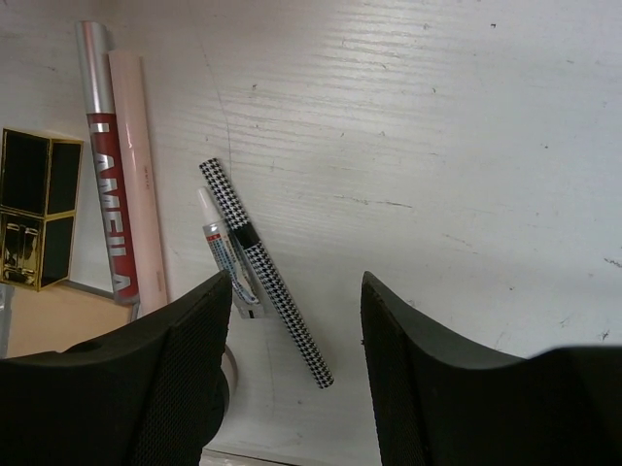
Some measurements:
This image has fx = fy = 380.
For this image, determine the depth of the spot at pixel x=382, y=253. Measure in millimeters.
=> Around 189 mm.
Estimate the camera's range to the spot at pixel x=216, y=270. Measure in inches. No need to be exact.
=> Around 8 in.
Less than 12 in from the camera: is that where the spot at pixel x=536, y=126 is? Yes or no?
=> Yes.
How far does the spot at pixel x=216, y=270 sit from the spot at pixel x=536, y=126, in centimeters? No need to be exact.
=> Around 17 cm.
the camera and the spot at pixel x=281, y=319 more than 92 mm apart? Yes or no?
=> Yes.
